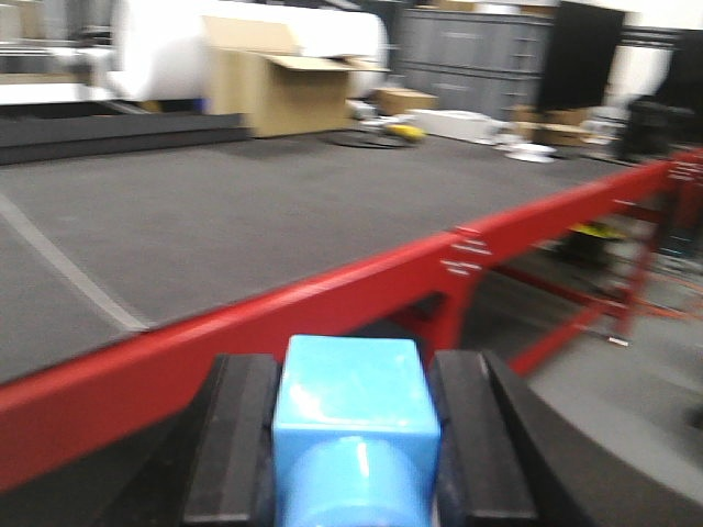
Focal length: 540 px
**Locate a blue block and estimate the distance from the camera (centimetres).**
x=354, y=400, 10.2 cm

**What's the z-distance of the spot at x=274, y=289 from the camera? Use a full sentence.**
The distance from the camera to the spot at x=274, y=289 is 78.4 cm.

